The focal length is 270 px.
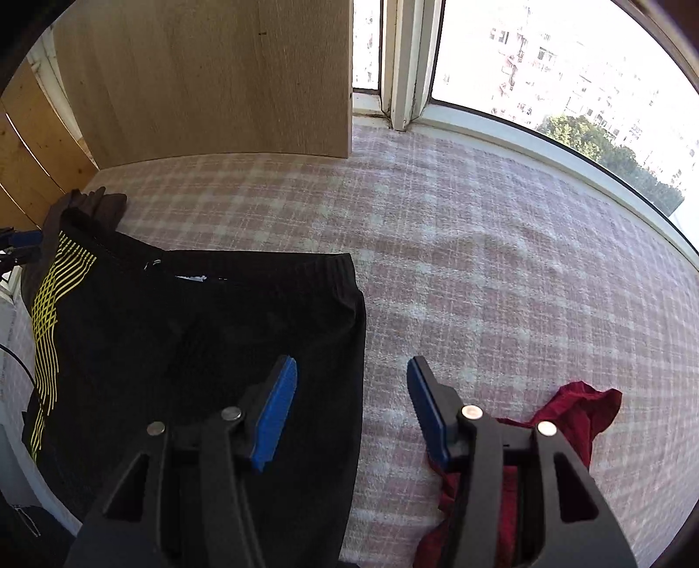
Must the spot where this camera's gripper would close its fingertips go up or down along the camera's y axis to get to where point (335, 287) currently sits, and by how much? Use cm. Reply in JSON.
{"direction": "up", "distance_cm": 4.1}

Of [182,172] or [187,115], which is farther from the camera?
[182,172]

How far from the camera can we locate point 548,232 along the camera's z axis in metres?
0.222

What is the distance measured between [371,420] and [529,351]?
0.135 meters

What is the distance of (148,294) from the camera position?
197 millimetres

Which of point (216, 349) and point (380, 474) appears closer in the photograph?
point (380, 474)

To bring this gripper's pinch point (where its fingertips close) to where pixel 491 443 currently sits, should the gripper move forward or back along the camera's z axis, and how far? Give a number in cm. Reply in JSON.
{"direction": "back", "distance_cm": 7.0}

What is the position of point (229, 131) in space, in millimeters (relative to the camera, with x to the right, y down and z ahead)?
(-140, -189, 251)

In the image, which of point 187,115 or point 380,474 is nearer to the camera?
point 380,474

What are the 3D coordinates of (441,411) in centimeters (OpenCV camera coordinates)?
(2.9, 3.8, 7.8)

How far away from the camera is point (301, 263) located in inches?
8.14

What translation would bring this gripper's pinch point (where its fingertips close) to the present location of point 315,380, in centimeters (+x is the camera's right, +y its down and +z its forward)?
(-2.4, 2.2, 4.3)

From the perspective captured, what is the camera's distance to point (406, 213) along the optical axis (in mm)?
231

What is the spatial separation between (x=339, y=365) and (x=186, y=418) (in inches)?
4.96

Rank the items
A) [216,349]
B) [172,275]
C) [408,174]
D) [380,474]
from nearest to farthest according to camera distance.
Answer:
[380,474] → [216,349] → [172,275] → [408,174]

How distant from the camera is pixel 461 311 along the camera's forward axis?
0.635 ft

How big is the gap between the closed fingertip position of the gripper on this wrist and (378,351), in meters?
0.059

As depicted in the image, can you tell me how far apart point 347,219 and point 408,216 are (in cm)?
5.5

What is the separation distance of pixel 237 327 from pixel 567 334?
27.7cm

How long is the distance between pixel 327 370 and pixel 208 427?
112mm

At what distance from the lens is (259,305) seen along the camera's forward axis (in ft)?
0.638

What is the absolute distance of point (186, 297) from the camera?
0.197 m

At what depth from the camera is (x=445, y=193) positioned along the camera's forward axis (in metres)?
0.241

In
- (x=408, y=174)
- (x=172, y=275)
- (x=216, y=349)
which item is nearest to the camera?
(x=216, y=349)

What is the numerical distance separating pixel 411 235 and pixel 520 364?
0.458 feet

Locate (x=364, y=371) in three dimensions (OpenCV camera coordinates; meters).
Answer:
(0.010, 0.053, 0.180)

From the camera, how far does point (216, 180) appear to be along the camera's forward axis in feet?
0.862
